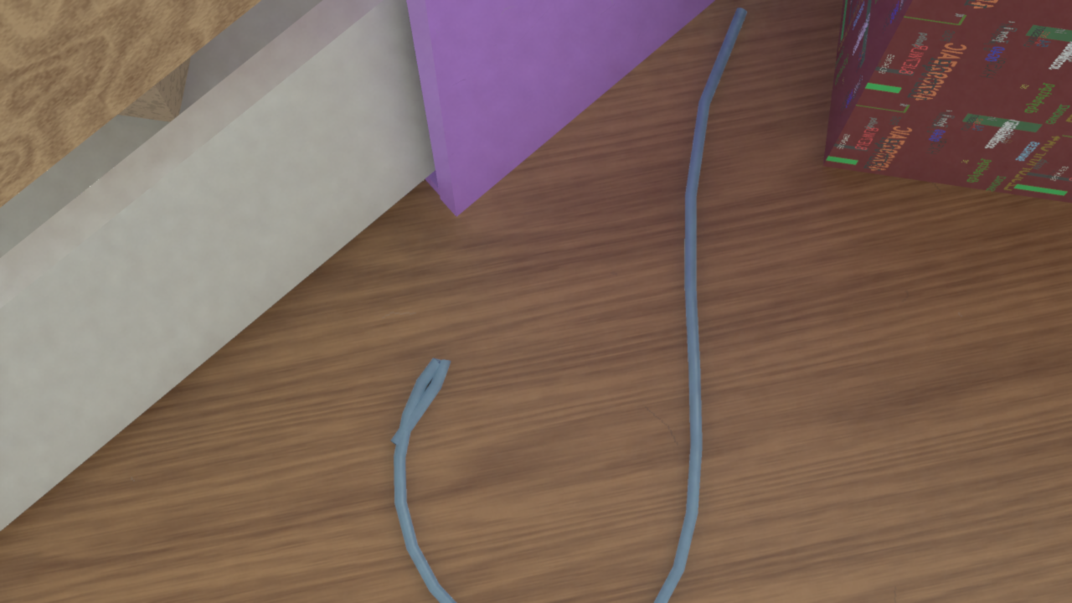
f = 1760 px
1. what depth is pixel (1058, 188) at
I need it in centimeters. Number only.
46.9
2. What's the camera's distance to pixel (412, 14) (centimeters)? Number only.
35.0
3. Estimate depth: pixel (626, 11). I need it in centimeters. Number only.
43.8
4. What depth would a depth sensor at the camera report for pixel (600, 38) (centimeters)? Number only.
44.0
